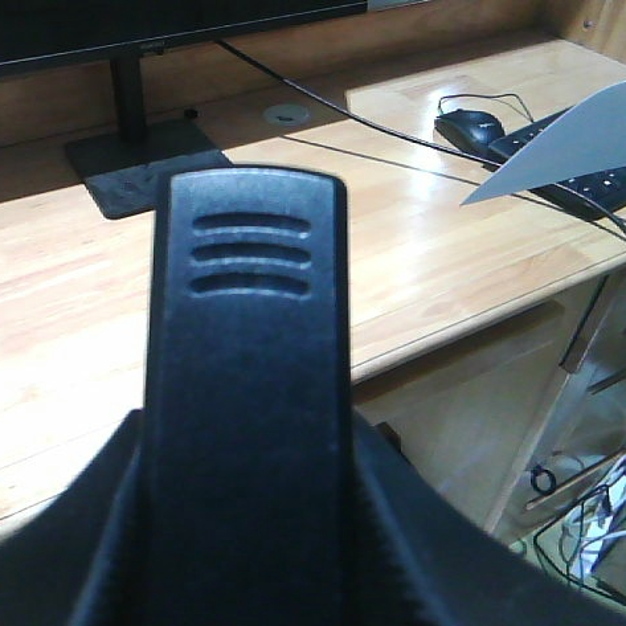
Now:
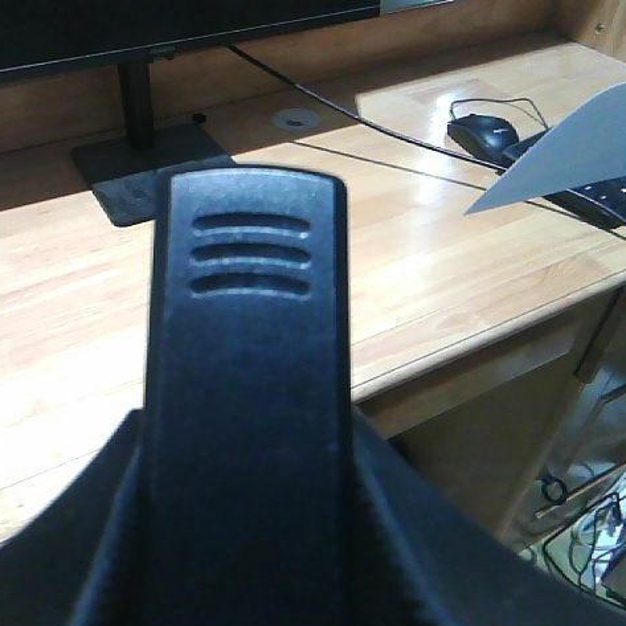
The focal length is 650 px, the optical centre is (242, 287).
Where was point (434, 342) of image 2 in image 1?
[418, 329]
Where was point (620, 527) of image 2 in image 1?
[609, 518]
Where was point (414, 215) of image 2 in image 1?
[400, 207]
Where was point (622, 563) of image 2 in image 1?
[612, 553]
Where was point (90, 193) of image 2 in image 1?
[82, 187]
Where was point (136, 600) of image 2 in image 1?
on the gripper
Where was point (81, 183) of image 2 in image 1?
[73, 177]
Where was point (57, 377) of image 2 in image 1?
[48, 364]
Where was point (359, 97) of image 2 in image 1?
[349, 93]
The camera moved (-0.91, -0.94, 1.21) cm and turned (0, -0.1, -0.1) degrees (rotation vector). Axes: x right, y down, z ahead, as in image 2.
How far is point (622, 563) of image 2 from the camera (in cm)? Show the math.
Match in image 1: (612, 553)
Lens distortion: small
With the camera's turn undone = (612, 553) rotated by (0, 0.1, 0.1) degrees = (613, 554)
Shift in x = 613 - 622 = -9 px, too small to triangulate
Depth ≈ 109.3 cm
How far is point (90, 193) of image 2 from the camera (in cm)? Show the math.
Match in image 1: (82, 187)
Lens distortion: small
With the camera's turn undone = (82, 187) rotated by (0, 0.1, 0.1) degrees = (83, 187)
Shift in x = 83 - 90 = -7 px, too small to triangulate
Depth ≈ 73.1 cm
